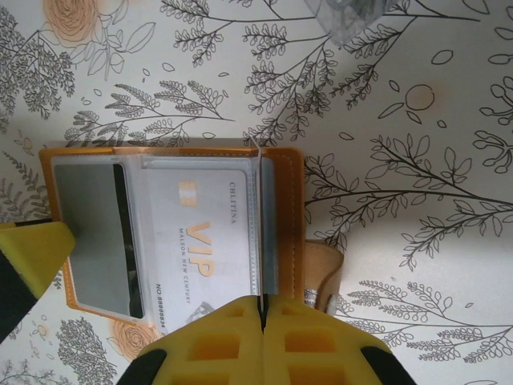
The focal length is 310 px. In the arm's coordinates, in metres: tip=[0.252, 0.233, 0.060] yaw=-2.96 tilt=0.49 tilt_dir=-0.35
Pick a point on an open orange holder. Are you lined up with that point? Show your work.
Open orange holder: at (285, 208)
Spot straight below the gripper: (304, 258)
Offset right in the image: about -0.008 m
Offset up in the image: about 0.021 m
Image right, in the arm's axes = (cos(yaw), sin(yaw)) = (cos(-2.96), sin(-2.96)) = (-0.984, -0.181)
Image up, in the arm's axes = (-sin(yaw), cos(yaw)) = (0.181, -0.984)
Move = offset right * image right + offset up * image up = -0.008 * (-0.984, -0.181) + 0.021 * (0.181, -0.984) = (0.012, -0.019) m
Goal = tip + move = (0.252, 0.233) + (0.012, -0.019) = (0.264, 0.214) m
Length of the move = sqrt(0.012^2 + (-0.019)^2) = 0.022 m
Lined up (within 0.02 m)? 0.022 >= 0.02, so no
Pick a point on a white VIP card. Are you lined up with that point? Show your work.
White VIP card: at (200, 241)
Spot straight below the gripper: (304, 258)
Offset right in the image: about -0.047 m
Offset up in the image: about 0.004 m
Image right, in the arm's axes = (cos(yaw), sin(yaw)) = (cos(-2.96), sin(-2.96)) = (-0.984, -0.181)
Image up, in the arm's axes = (-sin(yaw), cos(yaw)) = (0.181, -0.984)
Move = offset right * image right + offset up * image up = -0.047 * (-0.984, -0.181) + 0.004 * (0.181, -0.984) = (0.047, 0.005) m
Goal = tip + move = (0.252, 0.233) + (0.047, 0.005) = (0.299, 0.238) m
Length of the move = sqrt(0.047^2 + 0.005^2) = 0.047 m
Lined up (within 0.02 m)? 0.047 >= 0.02, so no
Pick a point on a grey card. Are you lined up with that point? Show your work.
Grey card: at (88, 216)
Spot straight below the gripper: (304, 258)
Offset right in the image: about -0.121 m
Offset up in the image: about 0.008 m
Image right, in the arm's axes = (cos(yaw), sin(yaw)) = (cos(-2.96), sin(-2.96)) = (-0.984, -0.181)
Image up, in the arm's axes = (-sin(yaw), cos(yaw)) = (0.181, -0.984)
Move = offset right * image right + offset up * image up = -0.121 * (-0.984, -0.181) + 0.008 * (0.181, -0.984) = (0.121, 0.014) m
Goal = tip + move = (0.252, 0.233) + (0.121, 0.014) = (0.373, 0.247) m
Length of the move = sqrt(0.121^2 + 0.014^2) = 0.122 m
Lined up (within 0.02 m)? 0.122 >= 0.02, so no
